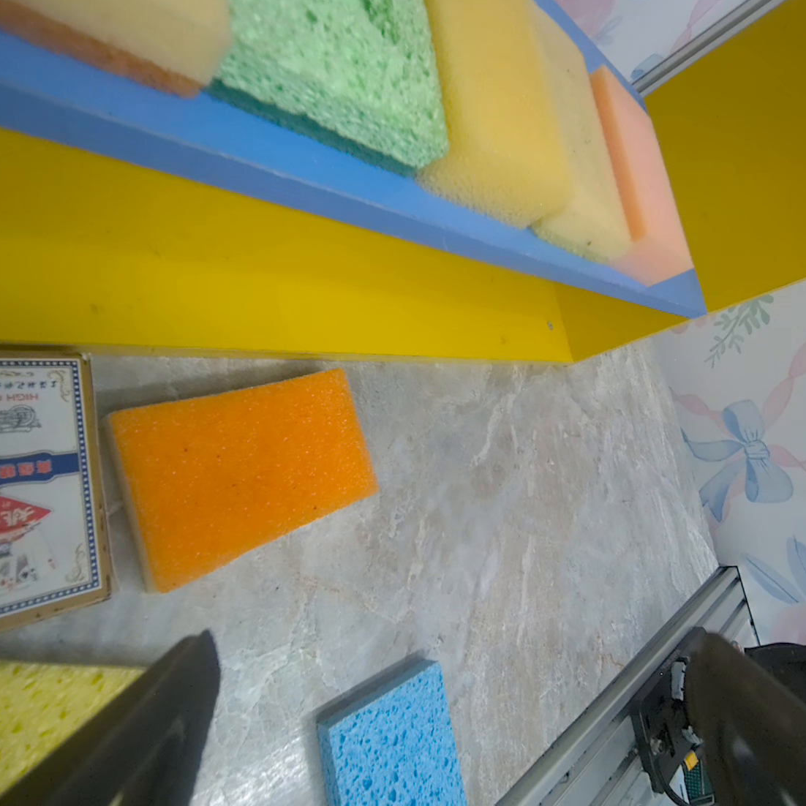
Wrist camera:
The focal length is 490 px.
Prompt: Which piece, right or left, would the orange sponge seen at (237, 466) land in if the picture were sliced top to bottom at a point between the orange sponge seen at (237, 466) and the pale yellow sponge seen at (505, 167)?
Response: left

Prompt: Treated as a south-up map, would the pale yellow sponge seen at (505, 167) lie to the north of the orange sponge seen at (237, 466)?
Response: no

Prompt: If the robot grabbed at the view's centre and missed the dull yellow sponge seen at (588, 228), which way should the next attempt move, left or right?
Response: right

Prompt: Does a tool sliding straight from the dull yellow sponge seen at (588, 228) to the orange sponge seen at (237, 466) move toward the image's left edge?
Response: yes

Prompt: If the image were displayed upside down on a monitor, which of the pale yellow sponge seen at (505, 167) or the orange sponge seen at (237, 466) would a viewer see further up the screen?
Response: the orange sponge

